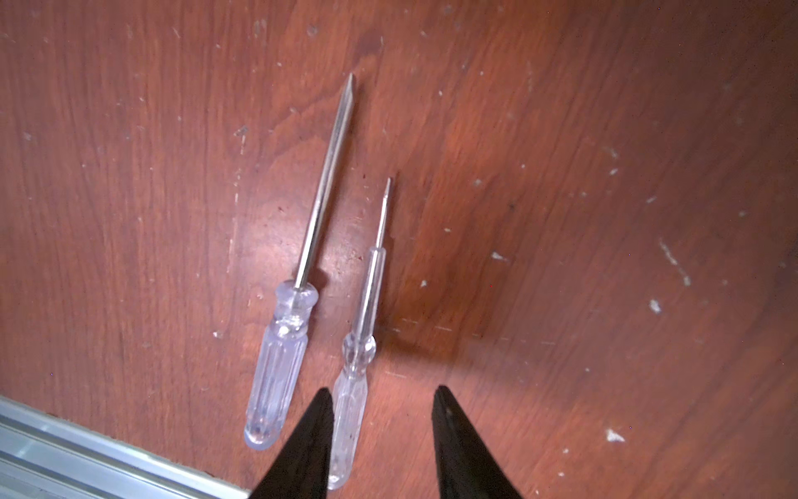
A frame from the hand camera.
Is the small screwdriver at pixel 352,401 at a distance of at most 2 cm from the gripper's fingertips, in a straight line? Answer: no
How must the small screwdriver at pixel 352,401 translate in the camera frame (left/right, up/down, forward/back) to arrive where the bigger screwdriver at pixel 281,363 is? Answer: 3 cm left; 2 cm up; 0 cm back
